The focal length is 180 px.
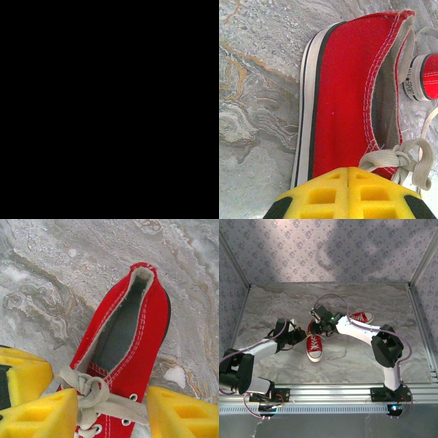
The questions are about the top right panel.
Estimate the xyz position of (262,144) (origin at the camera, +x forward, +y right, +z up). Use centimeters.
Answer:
(12.6, -4.5, -2.4)

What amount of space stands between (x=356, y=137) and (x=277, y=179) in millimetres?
69

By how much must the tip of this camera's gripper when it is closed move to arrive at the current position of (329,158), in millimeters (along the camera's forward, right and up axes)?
(21, -8, 4)

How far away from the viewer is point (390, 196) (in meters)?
0.061

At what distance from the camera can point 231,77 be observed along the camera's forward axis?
0.114 meters

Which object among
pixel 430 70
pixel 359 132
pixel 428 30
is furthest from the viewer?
pixel 428 30

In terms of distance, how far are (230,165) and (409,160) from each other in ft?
0.352

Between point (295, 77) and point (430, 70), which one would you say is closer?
point (295, 77)

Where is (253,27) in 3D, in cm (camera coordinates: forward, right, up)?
(12.2, -4.9, 5.4)

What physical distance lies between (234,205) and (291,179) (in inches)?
1.54

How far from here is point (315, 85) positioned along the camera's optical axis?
0.125 meters

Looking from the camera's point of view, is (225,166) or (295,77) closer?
(225,166)

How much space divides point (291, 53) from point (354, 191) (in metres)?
0.110

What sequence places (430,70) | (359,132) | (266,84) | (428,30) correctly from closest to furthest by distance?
(359,132), (266,84), (430,70), (428,30)

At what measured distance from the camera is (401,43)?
0.116m

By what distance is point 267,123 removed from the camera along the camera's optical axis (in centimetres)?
12.8

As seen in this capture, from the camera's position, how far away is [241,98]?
0.388 feet

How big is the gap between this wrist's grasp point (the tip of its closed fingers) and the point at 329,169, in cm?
2.1

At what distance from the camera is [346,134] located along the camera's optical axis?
0.360 ft

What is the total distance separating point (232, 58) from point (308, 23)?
0.219 ft

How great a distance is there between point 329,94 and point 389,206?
76mm

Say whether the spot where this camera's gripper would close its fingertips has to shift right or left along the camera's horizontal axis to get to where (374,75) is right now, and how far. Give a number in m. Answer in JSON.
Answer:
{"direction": "right", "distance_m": 0.019}

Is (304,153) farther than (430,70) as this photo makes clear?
No

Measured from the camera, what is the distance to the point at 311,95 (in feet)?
0.419

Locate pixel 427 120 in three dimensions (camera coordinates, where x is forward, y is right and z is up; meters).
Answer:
(0.288, 0.167, -0.019)

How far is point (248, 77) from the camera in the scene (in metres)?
0.120

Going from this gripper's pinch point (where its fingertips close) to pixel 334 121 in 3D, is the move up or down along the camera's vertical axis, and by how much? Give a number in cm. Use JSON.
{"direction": "up", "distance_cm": 2.8}
